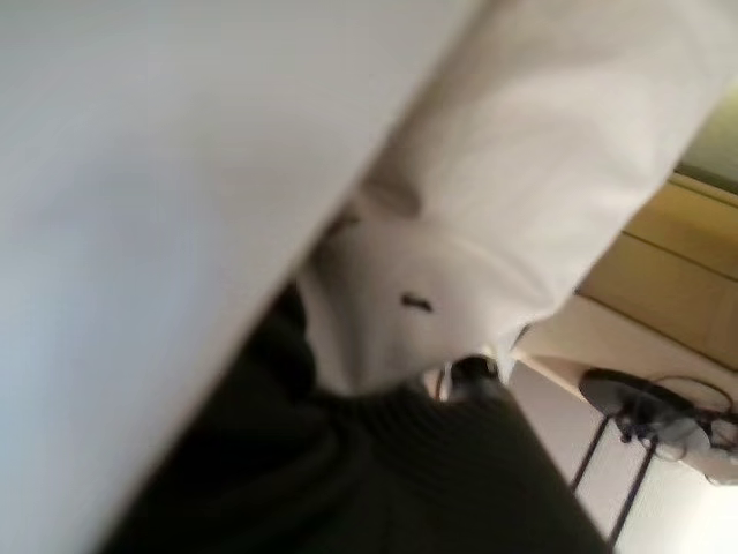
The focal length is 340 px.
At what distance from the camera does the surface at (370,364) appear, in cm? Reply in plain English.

The estimated depth of the surface at (370,364) from the camera is 11.2 centimeters.

